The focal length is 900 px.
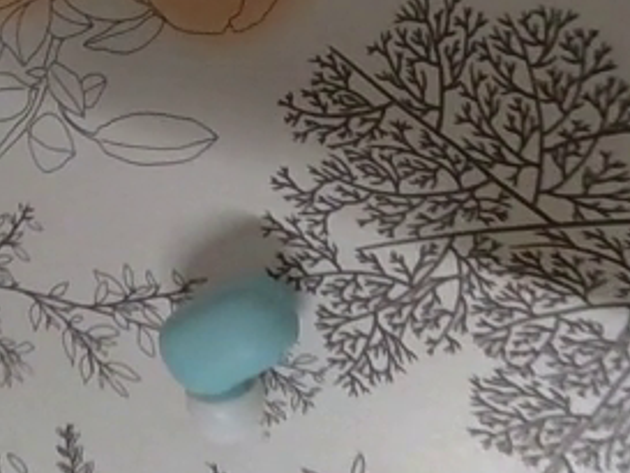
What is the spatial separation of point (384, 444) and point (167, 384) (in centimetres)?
3.6

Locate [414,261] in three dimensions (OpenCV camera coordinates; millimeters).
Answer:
(13, 4, 131)

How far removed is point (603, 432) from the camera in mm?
129

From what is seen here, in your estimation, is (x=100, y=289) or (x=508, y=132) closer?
(x=508, y=132)

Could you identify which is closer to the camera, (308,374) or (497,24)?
(497,24)

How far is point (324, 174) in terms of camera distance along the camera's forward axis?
0.430 ft

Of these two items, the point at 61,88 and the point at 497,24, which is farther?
the point at 61,88

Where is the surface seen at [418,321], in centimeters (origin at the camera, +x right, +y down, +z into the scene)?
(1.4, 1.2, 13.3)

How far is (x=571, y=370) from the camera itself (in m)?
0.128

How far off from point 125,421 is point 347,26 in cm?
7.6

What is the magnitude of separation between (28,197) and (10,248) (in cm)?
1.1

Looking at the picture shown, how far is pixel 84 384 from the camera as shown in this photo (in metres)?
0.154

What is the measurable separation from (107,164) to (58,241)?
17mm

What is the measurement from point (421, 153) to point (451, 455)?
1.77 inches

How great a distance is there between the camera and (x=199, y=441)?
5.91 inches

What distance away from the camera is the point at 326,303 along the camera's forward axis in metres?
0.137

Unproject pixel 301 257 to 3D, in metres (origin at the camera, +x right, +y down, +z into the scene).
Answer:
(-0.002, 0.003, 0.136)

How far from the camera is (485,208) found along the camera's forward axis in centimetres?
12.6

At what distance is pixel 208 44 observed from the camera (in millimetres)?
131

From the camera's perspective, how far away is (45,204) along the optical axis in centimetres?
14.7
